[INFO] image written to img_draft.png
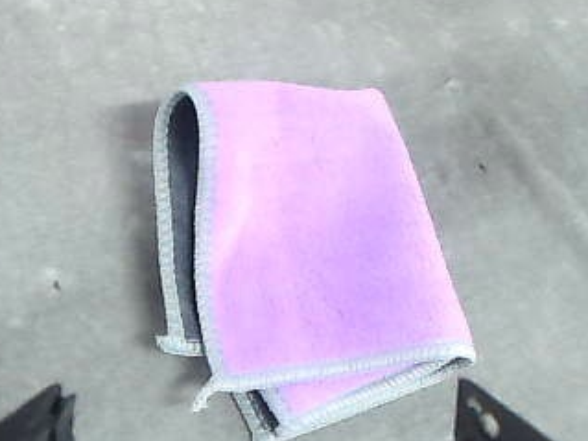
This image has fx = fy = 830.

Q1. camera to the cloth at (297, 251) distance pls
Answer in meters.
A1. Approximately 0.351 m.

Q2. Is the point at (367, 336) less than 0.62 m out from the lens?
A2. Yes.

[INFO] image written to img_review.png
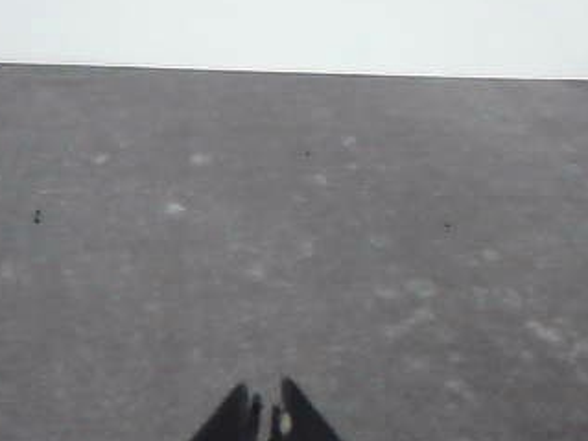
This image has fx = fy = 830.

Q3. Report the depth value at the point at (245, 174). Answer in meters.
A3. Approximately 0.540 m.

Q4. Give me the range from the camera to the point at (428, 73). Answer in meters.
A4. Approximately 0.763 m.

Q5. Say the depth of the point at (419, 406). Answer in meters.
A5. Approximately 0.348 m.

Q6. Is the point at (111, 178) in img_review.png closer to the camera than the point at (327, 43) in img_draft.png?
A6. No.

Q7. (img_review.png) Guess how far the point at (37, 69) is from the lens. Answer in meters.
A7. Approximately 0.695 m.

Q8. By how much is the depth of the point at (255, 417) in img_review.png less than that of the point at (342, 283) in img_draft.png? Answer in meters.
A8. 0.229 m.

